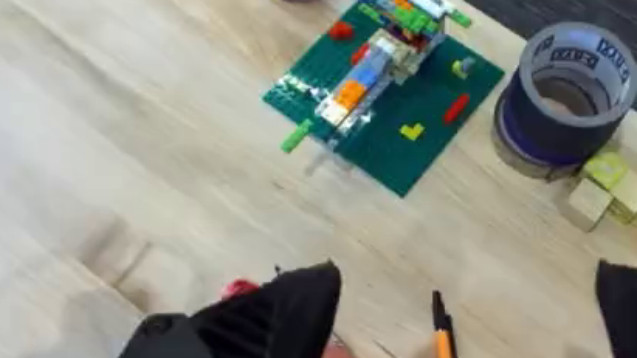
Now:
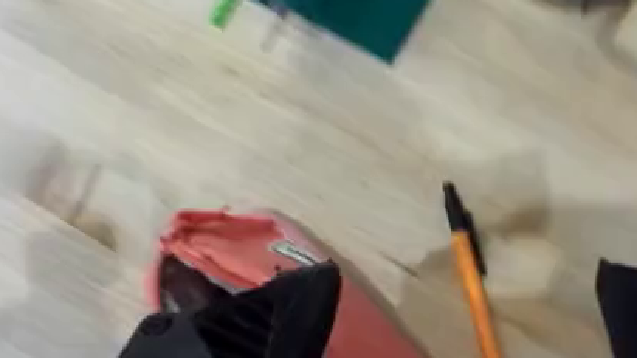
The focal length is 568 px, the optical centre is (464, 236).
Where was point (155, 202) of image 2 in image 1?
[193, 277]
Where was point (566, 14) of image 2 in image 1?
[534, 181]
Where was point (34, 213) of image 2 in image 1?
[83, 275]
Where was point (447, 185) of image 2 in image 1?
[435, 292]
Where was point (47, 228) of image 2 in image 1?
[91, 289]
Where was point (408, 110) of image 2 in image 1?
[411, 233]
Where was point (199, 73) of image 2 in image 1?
[251, 184]
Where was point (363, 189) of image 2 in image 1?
[368, 288]
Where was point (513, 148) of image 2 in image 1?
[488, 271]
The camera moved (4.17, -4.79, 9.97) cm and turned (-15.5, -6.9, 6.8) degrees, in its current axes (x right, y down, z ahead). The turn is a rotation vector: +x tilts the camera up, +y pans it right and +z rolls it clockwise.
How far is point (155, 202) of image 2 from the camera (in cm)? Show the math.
In image 1: (193, 277)
Lens distortion: small
With the camera's turn undone = (193, 277) rotated by (15.5, 6.9, -6.8) degrees = (268, 151)
Disparity in x = 268 - 155 = 113 px
Pixels from centre = 268 - 464 = -196 px
Depth = (focal length * move right - pixels from centre * move ahead) / disparity = (568 * 4.17 - (-196) * 9.97) / 113 = (2368.56 - (-1954.12)) / 113 = 4322.68 / 113 = 38.3 cm
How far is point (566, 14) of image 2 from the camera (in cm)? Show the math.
In image 1: (534, 181)
Lens distortion: small
With the camera's turn undone = (534, 181) rotated by (15.5, 6.9, -6.8) degrees = (595, 1)
Disparity in x = 595 - 566 = 29 px
Pixels from centre = 595 - 464 = 131 px
Depth = (focal length * move right - pixels from centre * move ahead) / disparity = (568 * 4.17 - 131 * 9.97) / 29 = (2368.56 - 1306.07) / 29 = 1062.49 / 29 = 36.6 cm
